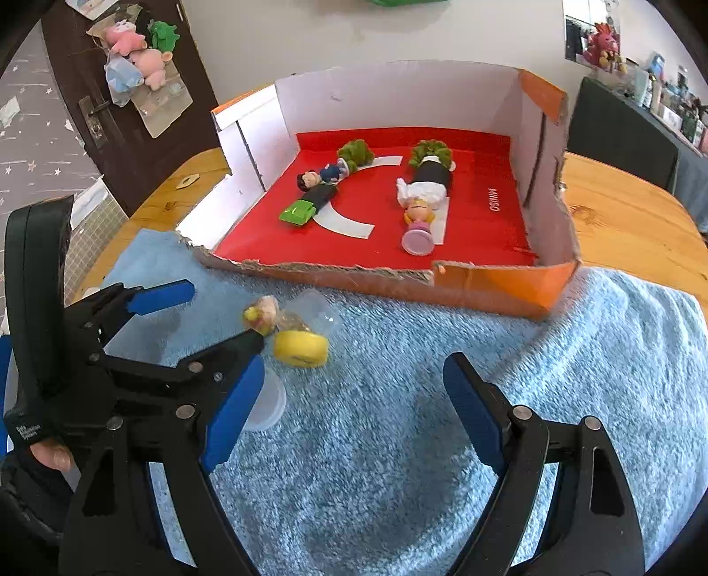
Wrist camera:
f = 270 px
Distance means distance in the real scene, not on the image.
[INFO] line length pixel x=379, y=464 to pixel x=173, y=262: 26 centimetres
[INFO] farther of pixel x=173, y=262 and pixel x=343, y=494: Pixel x=173, y=262
[INFO] deeper of pixel x=234, y=471 and pixel x=157, y=177: Pixel x=157, y=177
[INFO] point-to-point distance pixel x=563, y=354–pixel x=234, y=471: 19 centimetres
[INFO] range pixel x=247, y=377 to pixel x=343, y=494: 8 centimetres
[INFO] pixel x=379, y=464 depth from viewpoint: 11 centimetres
[INFO] depth of pixel x=247, y=377: 9 centimetres
